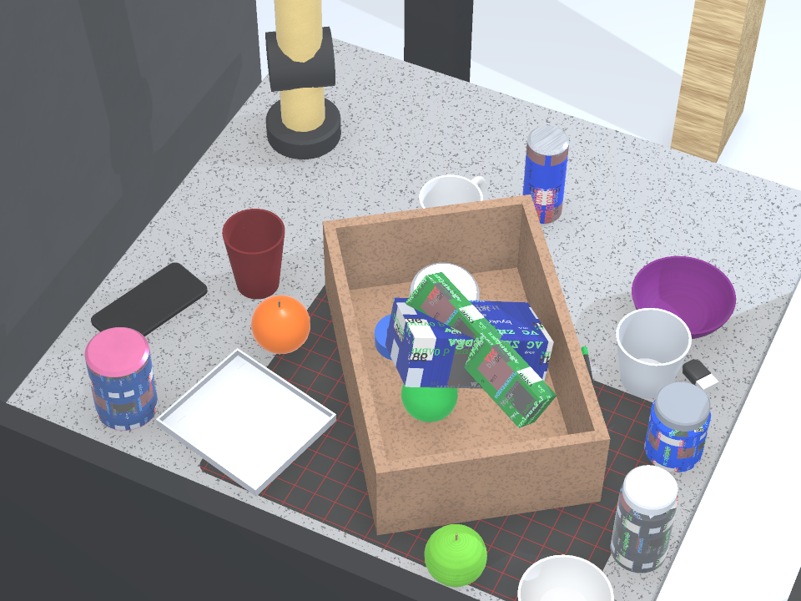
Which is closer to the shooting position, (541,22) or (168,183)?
(168,183)

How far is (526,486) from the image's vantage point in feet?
6.450

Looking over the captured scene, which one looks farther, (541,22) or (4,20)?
(541,22)

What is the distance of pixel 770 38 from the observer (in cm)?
386.4

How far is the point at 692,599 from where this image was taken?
2.931 meters

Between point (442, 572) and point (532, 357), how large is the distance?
0.283m

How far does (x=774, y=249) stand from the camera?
2.275 meters

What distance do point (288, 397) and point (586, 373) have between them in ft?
1.207

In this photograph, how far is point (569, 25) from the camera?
3.891 meters

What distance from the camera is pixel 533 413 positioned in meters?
1.979

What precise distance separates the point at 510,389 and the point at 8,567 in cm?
64.7

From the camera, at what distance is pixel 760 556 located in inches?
117.63

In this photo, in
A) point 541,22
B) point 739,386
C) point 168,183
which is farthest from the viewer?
point 541,22

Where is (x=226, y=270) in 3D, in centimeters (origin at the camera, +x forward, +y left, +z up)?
(224.8, 22.2, 3.9)

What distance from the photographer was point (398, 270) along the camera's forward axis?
87.02 inches

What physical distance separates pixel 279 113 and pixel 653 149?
0.511 m

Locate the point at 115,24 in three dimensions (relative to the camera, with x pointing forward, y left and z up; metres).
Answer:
(2.218, 0.359, 0.348)
